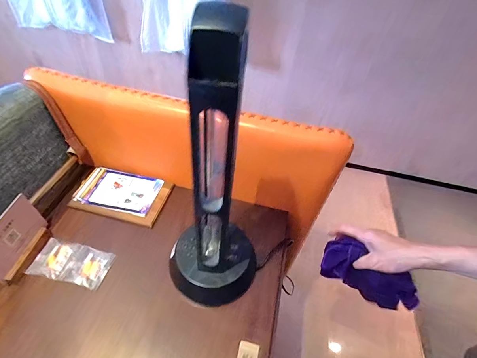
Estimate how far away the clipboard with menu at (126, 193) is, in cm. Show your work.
Edges: (80, 184), (163, 206)
Real size ≈ 18.2 cm
Size in pixels = √((163 - 80)² + (206 - 184)²) = 86 px
Focal length ≈ 280 px
Distance = focal length · real size / size in pixels = 280 · 18.2 / 86 = 59.3 cm
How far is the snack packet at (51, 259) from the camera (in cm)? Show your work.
Edges: (24, 273), (77, 244)
Real size ≈ 10.5 cm
Size in pixels = √((77 - 24)² + (273 - 244)²) = 60 px
Distance = focal length · real size / size in pixels = 280 · 10.5 / 60 = 49.0 cm
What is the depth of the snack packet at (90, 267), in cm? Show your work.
Edges: (62, 245), (113, 260)
Real size ≈ 9.2 cm
Size in pixels = √((113 - 62)² + (260 - 245)²) = 53 px
Distance = focal length · real size / size in pixels = 280 · 9.2 / 53 = 48.6 cm
